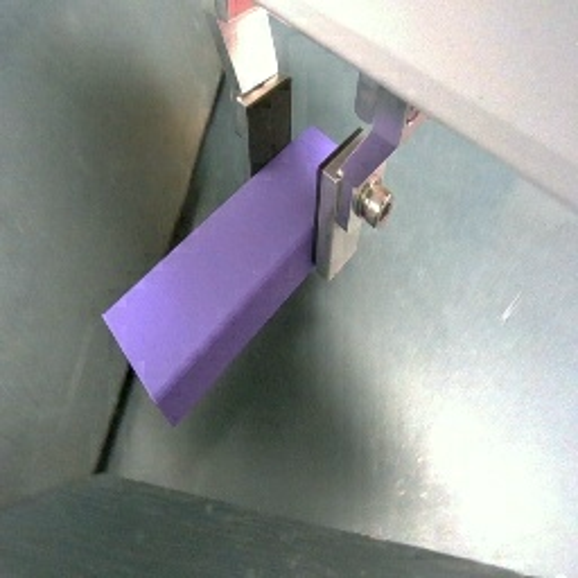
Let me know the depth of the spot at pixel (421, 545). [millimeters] approximately 132 millimeters
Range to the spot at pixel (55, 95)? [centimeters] approximately 15.4 centimeters
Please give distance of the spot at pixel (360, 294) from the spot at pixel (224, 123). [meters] approximately 0.130 meters
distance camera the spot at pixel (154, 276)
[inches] approximately 4.7 inches
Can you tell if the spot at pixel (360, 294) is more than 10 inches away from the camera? nope
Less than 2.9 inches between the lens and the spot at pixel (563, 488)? nope
